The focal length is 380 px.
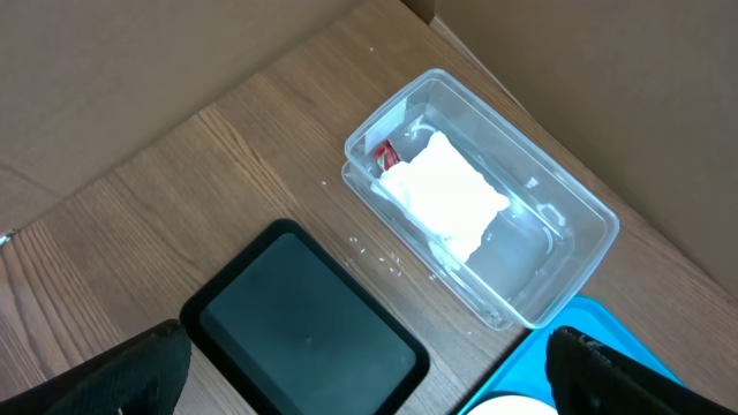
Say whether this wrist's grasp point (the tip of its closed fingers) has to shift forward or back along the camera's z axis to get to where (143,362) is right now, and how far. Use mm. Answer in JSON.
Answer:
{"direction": "back", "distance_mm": 19}

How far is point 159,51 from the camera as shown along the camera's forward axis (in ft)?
1.492

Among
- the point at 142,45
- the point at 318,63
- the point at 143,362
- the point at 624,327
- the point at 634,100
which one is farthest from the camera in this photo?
the point at 318,63

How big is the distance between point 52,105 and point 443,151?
484mm

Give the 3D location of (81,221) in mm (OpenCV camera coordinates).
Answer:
(-399, 18, 512)

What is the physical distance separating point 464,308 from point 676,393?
1.537 feet

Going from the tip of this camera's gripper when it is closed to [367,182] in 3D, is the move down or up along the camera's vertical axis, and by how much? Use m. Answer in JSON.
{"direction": "up", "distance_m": 0.069}

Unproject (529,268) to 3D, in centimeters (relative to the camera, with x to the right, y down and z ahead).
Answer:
(22.6, 8.4, 53.2)

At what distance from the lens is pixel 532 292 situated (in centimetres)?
52.1

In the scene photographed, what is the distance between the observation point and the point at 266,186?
545 mm

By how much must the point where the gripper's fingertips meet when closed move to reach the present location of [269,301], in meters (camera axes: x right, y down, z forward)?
(-0.133, 0.089, 0.399)

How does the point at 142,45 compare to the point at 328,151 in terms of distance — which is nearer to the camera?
the point at 142,45

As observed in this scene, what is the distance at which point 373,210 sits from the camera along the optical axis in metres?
0.544

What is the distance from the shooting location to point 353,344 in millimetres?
485

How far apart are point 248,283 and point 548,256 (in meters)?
0.422

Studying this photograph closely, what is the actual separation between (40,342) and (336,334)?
368mm

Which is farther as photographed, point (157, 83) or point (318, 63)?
point (318, 63)

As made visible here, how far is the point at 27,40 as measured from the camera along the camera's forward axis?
1.147ft

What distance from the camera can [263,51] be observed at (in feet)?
1.911

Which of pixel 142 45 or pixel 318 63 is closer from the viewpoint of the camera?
pixel 142 45

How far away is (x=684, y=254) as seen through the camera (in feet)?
1.837

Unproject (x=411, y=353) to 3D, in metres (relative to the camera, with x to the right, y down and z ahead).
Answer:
(0.053, 0.189, 0.488)

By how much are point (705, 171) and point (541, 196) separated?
18.7 cm

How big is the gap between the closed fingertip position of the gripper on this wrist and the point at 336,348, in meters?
0.416

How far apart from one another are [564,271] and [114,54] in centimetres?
62.6

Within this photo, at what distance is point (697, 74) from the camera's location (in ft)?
1.298

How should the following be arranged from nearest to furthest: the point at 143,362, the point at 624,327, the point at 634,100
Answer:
the point at 143,362, the point at 634,100, the point at 624,327
